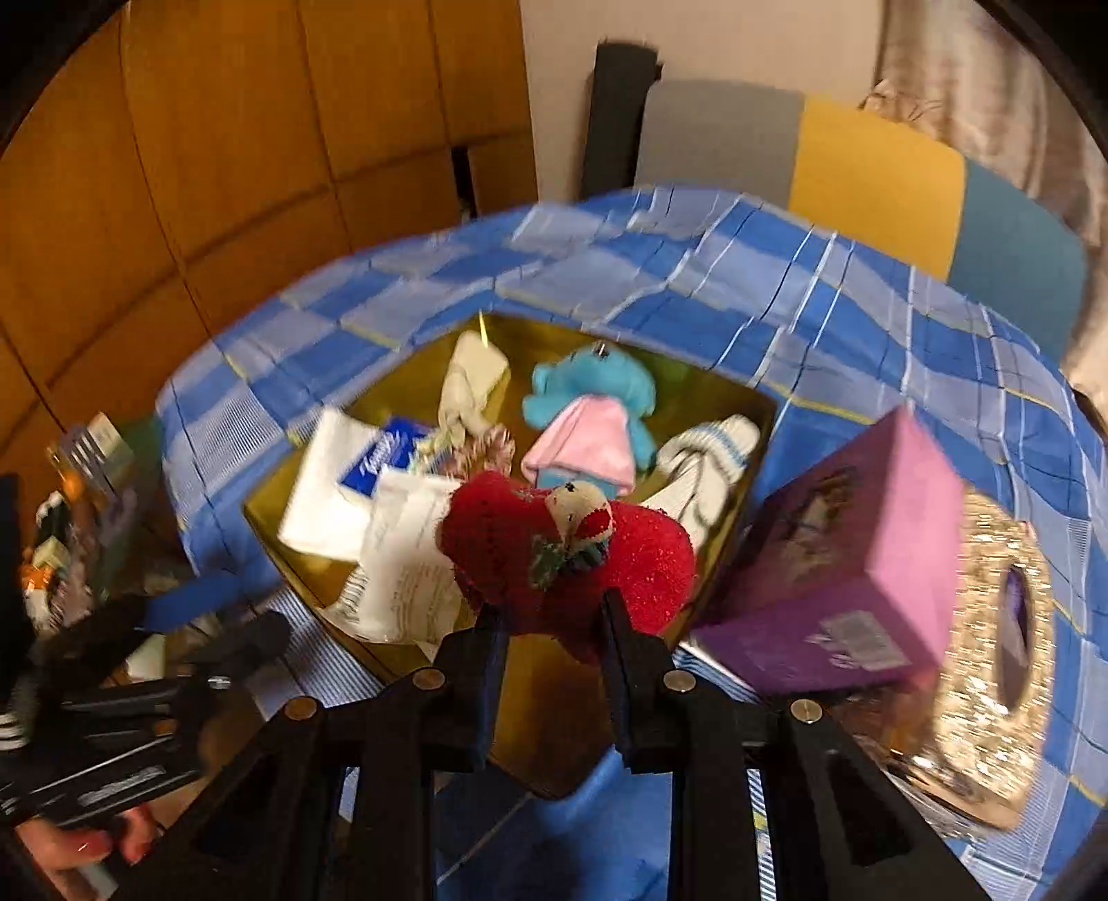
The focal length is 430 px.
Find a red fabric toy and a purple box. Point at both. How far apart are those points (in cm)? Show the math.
Red fabric toy: at (540, 555), depth ≈ 11.0 cm
Purple box: at (840, 589), depth ≈ 10.9 cm
Difference in the image plane ≈ 9.5 cm
Depth difference = 11.0 − 10.9 = 0.1 cm
Total distance = √(difference in the image plane² + depth difference²) = √(9.5² + 0.1²) = 9.5 cm
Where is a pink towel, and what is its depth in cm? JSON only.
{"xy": [586, 439], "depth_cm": 25.8}
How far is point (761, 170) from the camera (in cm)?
63.6
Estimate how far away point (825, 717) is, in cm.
6.1
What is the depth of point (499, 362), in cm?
36.3
